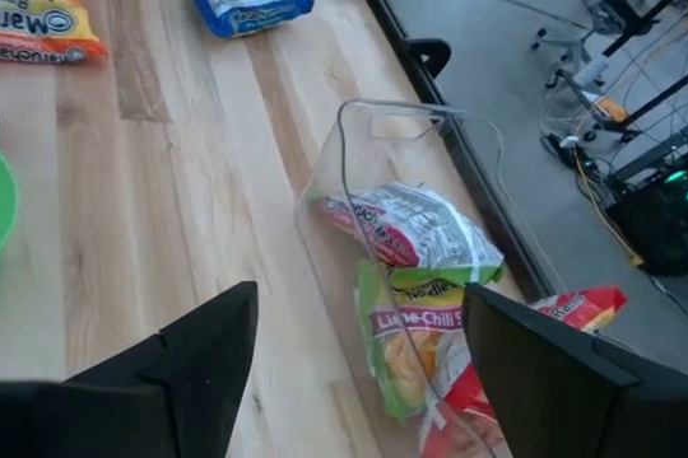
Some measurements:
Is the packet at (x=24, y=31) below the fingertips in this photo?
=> no
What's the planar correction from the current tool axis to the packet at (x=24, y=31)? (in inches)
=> left 9.2 inches / up 3.5 inches
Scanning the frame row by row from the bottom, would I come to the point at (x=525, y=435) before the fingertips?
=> yes
